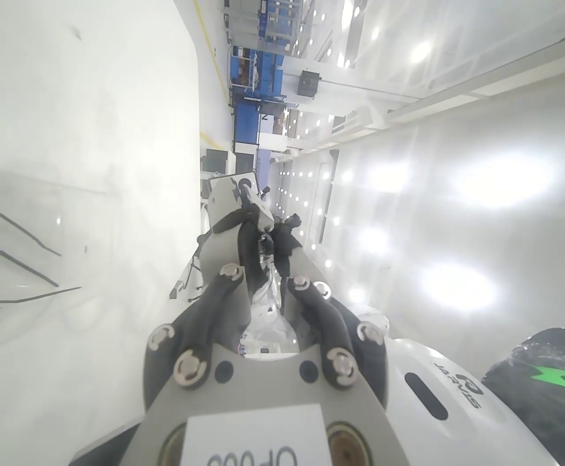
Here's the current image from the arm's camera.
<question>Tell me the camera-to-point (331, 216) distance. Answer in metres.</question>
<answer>6.10</answer>
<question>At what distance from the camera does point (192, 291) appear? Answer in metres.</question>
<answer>3.09</answer>
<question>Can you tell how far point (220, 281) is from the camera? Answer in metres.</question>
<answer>0.09</answer>
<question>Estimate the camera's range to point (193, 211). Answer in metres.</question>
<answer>0.63</answer>
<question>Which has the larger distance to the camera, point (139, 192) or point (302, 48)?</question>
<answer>point (302, 48)</answer>
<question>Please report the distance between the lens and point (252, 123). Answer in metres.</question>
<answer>5.65</answer>
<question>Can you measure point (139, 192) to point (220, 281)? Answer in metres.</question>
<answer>0.30</answer>
